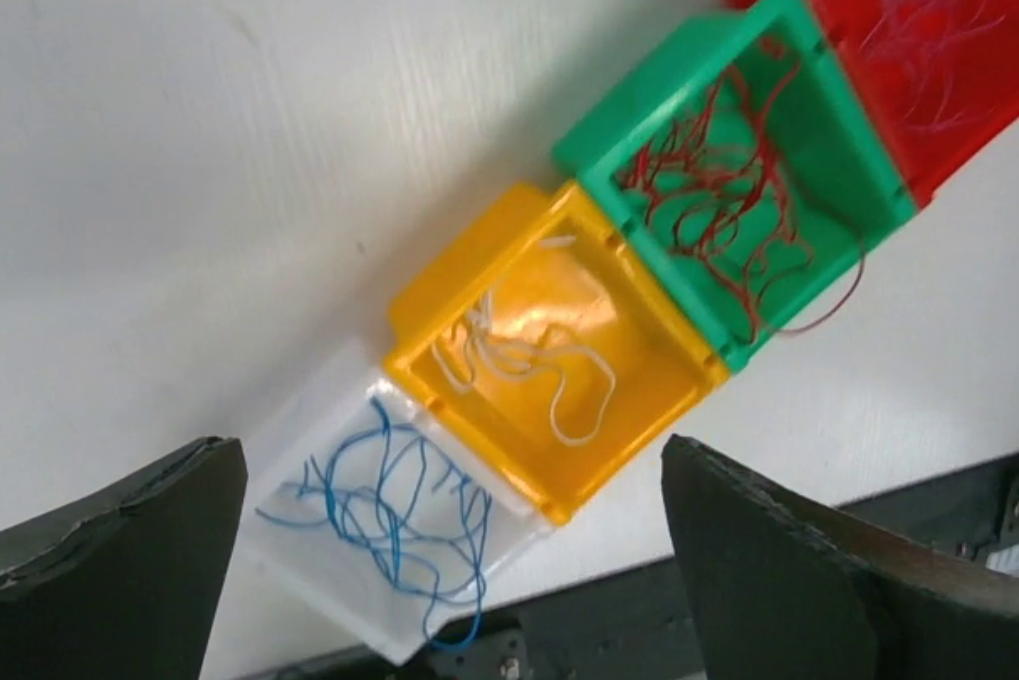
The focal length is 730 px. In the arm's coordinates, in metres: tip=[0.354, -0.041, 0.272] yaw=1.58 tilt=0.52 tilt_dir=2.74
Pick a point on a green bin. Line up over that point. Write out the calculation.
Green bin: at (668, 66)
Spot straight below the gripper: (348, 206)
Gap right in the picture ~ 0.148 m
Gap up in the picture ~ 0.070 m
Picture right, in the arm's axes = (cos(yaw), sin(yaw)) = (cos(1.58), sin(1.58)) = (-0.009, 1.000)
Picture up, in the arm's axes = (-sin(yaw), cos(yaw)) = (-1.000, -0.009)
Move = gap right * picture right + gap up * picture up = 0.148 * (-0.009, 1.000) + 0.070 * (-1.000, -0.009) = (-0.071, 0.147) m
Target = tip + move = (0.354, -0.041) + (-0.071, 0.147) = (0.283, 0.106) m
Distance to move = sqrt((-0.071)**2 + 0.147**2) = 0.163 m
Lined up to begin with (within 0.02 m)? 0.163 >= 0.02, so no
